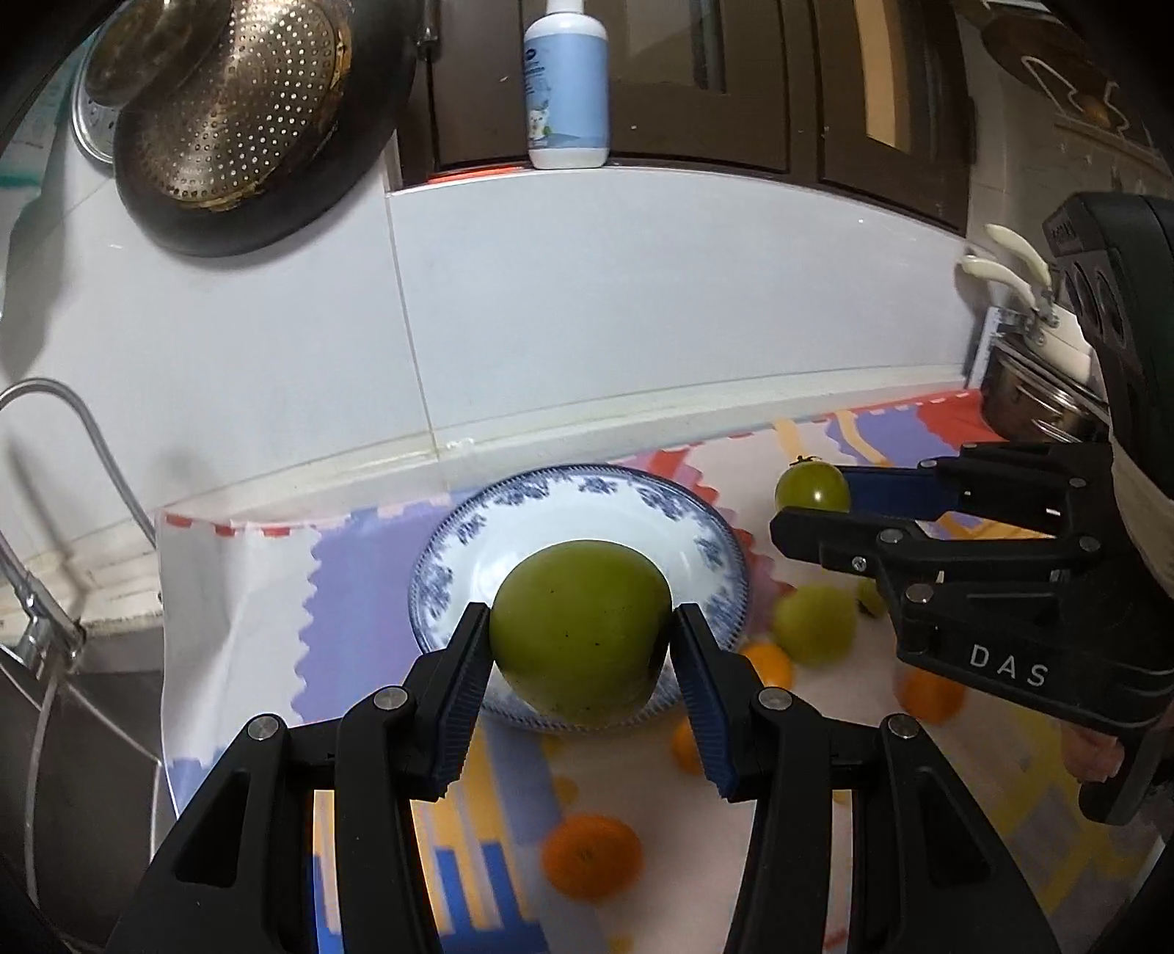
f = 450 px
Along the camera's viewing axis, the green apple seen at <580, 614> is 4 in out.
